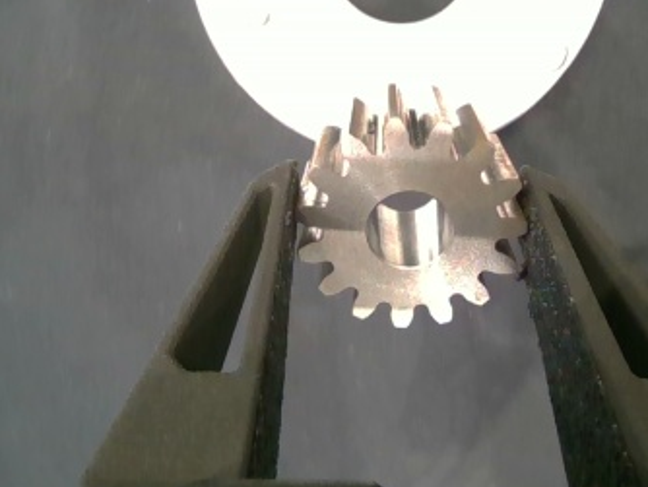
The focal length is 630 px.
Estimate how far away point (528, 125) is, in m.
0.227
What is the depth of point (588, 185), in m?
0.233
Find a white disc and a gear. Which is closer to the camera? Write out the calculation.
White disc: pixel (311, 53), depth: about 21.5 cm
Gear: pixel (412, 185), depth: about 11.0 cm
Depths: 11.0 < 21.5
Answer: gear
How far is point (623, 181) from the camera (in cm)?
23.3
